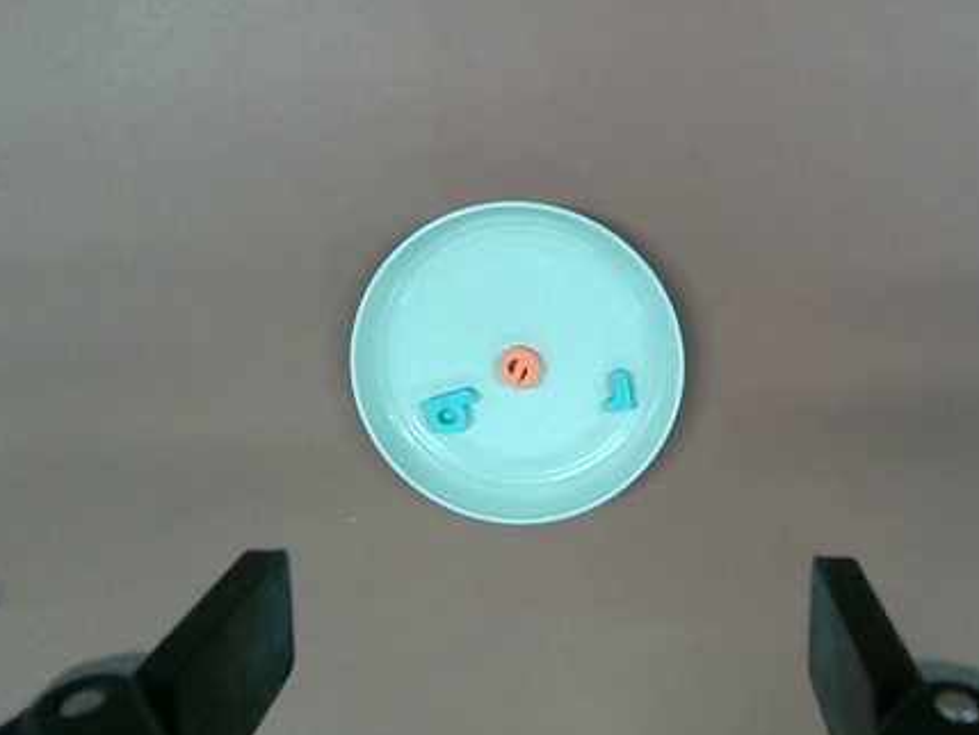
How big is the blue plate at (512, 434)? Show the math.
Actual span ≈ 19.7 cm
Edge pixels: (400, 245), (632, 477)
Span in the image = sqrt((632 - 400)^2 + (477 - 245)^2) = 328 px
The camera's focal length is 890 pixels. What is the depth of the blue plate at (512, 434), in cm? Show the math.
Depth = focal length * actual span / span in the image = 890 * 19.7 / 328 = 53.5 cm
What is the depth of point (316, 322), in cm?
54.8
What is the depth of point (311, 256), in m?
0.542
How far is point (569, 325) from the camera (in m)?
0.540
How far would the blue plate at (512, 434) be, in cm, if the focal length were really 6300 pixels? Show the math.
Depth = focal length * actual span / span in the image = 6300 * 19.7 / 328 = 378.4 cm
